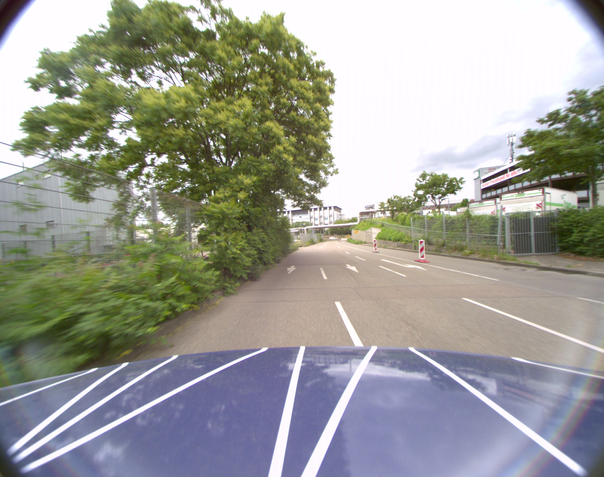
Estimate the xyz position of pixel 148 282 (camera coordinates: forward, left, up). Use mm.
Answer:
(3366, 2460, -658)

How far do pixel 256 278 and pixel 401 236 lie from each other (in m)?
21.1

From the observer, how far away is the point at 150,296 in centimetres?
380

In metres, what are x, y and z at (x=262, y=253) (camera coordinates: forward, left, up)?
(10.00, 1.91, -0.61)

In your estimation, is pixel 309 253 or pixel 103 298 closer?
pixel 103 298

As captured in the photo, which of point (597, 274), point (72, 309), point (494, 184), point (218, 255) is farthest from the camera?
point (494, 184)

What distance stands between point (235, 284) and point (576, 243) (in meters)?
15.5

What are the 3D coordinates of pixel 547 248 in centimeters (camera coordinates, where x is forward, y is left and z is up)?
(1080, -1246, -38)

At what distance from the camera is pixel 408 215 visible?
30690mm

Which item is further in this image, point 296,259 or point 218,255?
point 296,259

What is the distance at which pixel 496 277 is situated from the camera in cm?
756

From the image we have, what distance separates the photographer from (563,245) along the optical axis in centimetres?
1051

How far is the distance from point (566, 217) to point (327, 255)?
1317 centimetres

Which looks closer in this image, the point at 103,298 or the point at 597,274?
the point at 103,298

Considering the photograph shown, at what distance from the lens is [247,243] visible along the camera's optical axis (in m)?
7.55

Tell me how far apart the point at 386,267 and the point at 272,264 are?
5819 millimetres

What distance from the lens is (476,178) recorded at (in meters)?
70.6

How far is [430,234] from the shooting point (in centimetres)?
1784

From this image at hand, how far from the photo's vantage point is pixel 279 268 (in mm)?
12351

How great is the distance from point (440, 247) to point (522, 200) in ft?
25.5

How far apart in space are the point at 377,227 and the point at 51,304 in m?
39.8

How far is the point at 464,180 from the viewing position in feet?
78.2

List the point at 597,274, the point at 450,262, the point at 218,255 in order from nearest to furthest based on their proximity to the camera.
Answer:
the point at 218,255 < the point at 597,274 < the point at 450,262
